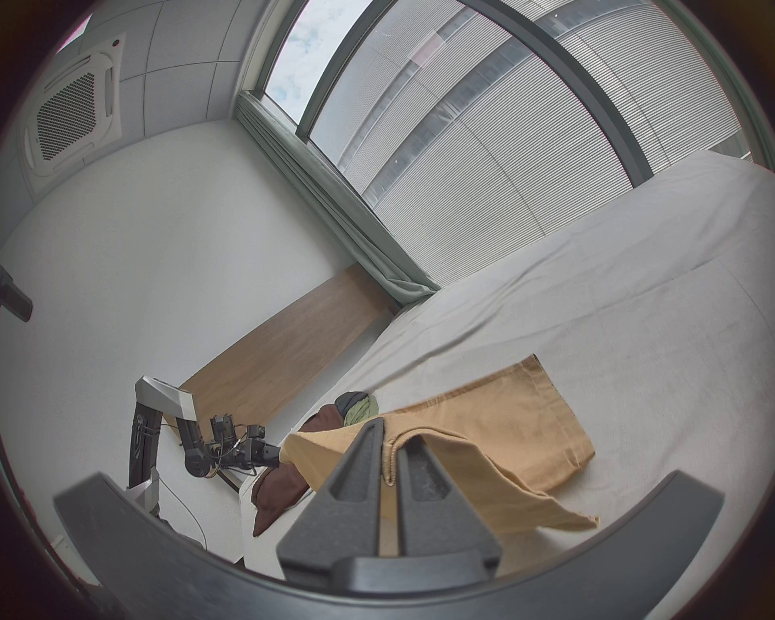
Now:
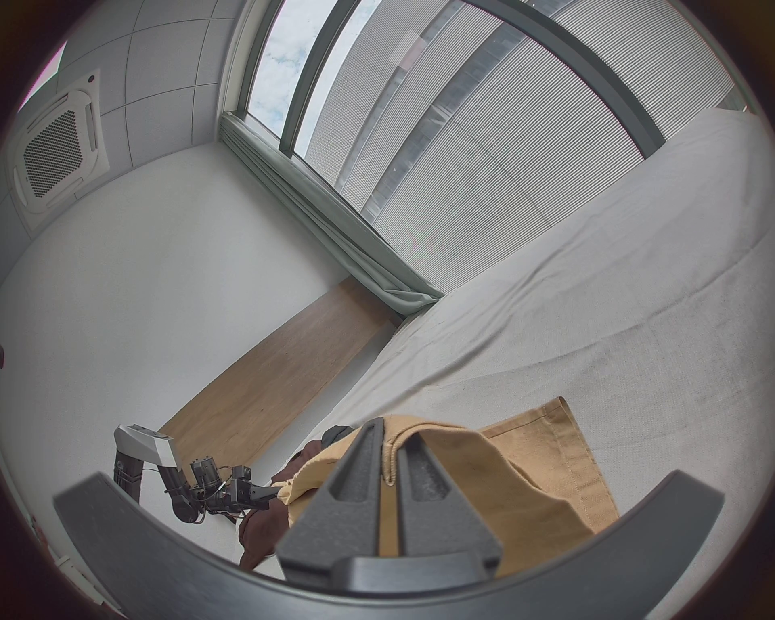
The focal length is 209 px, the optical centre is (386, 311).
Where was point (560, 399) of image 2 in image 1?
[533, 355]
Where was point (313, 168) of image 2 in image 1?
[326, 156]
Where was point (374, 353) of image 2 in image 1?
[373, 336]
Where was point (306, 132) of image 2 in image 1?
[323, 120]
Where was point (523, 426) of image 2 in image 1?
[509, 373]
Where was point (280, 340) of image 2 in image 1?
[289, 317]
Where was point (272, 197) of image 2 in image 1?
[284, 180]
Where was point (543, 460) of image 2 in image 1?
[523, 391]
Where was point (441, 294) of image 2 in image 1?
[438, 287]
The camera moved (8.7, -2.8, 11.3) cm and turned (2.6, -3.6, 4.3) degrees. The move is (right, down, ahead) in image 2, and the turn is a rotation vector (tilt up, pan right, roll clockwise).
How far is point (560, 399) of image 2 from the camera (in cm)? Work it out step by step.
Match in image 1: (533, 355)
Lens distortion: too large to triangulate
Depth: about 19.2 cm
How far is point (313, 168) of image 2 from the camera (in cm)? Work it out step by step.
Match in image 1: (326, 156)
Lens distortion: too large to triangulate
Depth: about 126.3 cm
